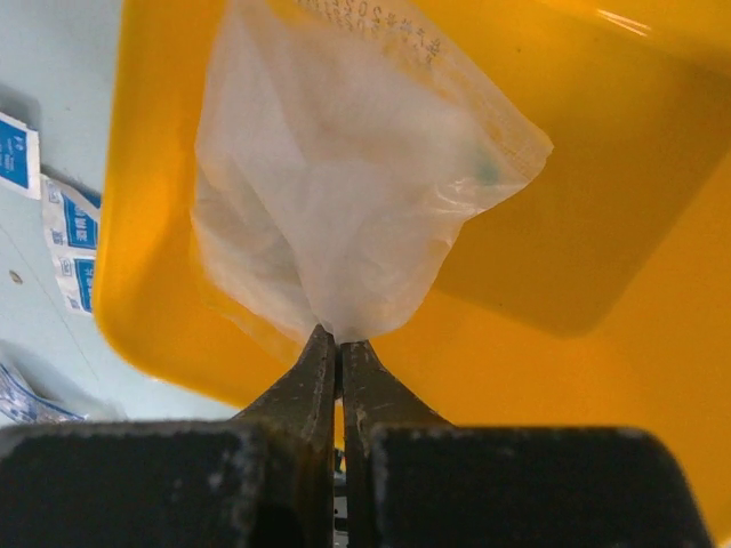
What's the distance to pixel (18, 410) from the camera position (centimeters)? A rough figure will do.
34 centimeters
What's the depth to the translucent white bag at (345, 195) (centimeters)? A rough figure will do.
13 centimeters
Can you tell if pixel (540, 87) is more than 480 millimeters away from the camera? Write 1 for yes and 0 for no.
0
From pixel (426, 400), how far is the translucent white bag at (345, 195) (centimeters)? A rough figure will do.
12 centimeters
